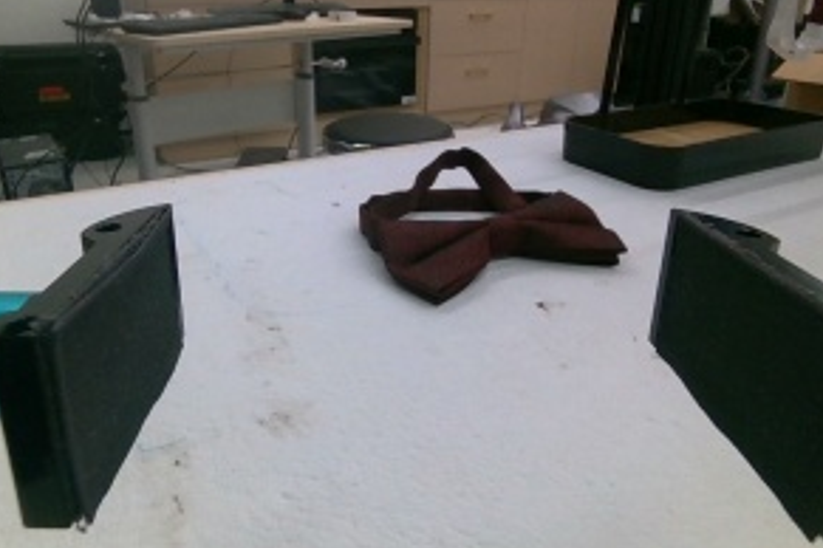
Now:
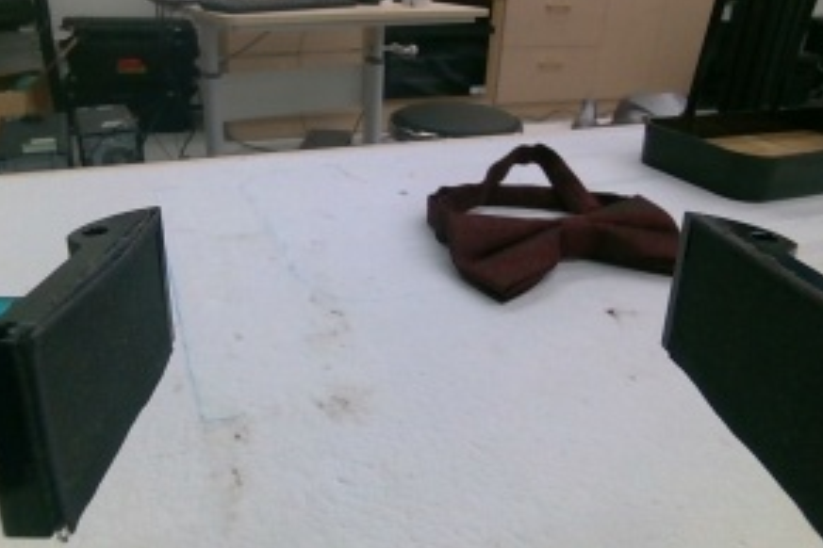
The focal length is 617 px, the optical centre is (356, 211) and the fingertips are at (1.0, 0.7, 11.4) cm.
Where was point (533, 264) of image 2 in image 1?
[464, 265]
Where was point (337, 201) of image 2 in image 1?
[271, 218]
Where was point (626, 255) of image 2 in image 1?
[552, 249]
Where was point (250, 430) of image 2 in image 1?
[189, 455]
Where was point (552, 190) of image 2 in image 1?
[480, 192]
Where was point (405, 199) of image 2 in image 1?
[338, 210]
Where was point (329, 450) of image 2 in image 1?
[272, 467]
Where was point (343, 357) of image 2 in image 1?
[282, 372]
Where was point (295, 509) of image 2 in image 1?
[239, 530]
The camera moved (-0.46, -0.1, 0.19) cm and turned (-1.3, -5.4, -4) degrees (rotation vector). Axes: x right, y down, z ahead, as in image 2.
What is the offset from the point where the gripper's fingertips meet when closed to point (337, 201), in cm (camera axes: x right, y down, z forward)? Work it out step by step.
In image 1: (271, 218)
Lens distortion: small
Corrected for the turn = (271, 218) rotated by (1.3, 5.4, 4) degrees = (330, 200)
Parallax in x = 330 − 337 = -7 px, too small to triangulate
Estimated depth ≈ 36.3 cm
Right of the camera = (x − centre x) × depth ÷ focal length = (337 − 356) × 36.3 ÷ 617 = -1.1 cm
Down from the camera = (y − centre y) × depth ÷ focal length = (201 − 211) × 36.3 ÷ 617 = -0.6 cm
Offset = (right, down, depth) − fingertips = (-1.1, -0.6, 36.3) − (1.0, 0.7, 11.4) = (-2.1, -1.3, 24.9) cm
Between the fingers? no
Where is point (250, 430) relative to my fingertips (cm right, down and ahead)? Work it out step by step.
In image 1: (189, 455)
Lens distortion: small
Corrected for the turn = (189, 455) rotated by (1.3, 5.4, 4) degrees = (236, 424)
Parallax in x = 236 − 250 = -14 px
Pixels from centre = 236 − 356 = -120 px
Depth = (focal length × move right − pixels from centre × move ahead) ÷ parallax = (617 × (-0.46) − (-120) × 0.19) ÷ (-14) = (-283.82 − (-22.8)) ÷ (-14) = -261.02 ÷ (-14) = 18.6 cm
Right of the camera = (x − centre x) × depth ÷ focal length = (250 − 356) × 18.6 ÷ 617 = -3.2 cm
Down from the camera = (y − centre y) × depth ÷ focal length = (430 − 211) × 18.6 ÷ 617 = 6.6 cm
Offset = (right, down, depth) − fingertips = (-3.2, 6.6, 18.6) − (1.0, 0.7, 11.4) = (-4.2, 5.9, 7.2) cm
Between the fingers? no
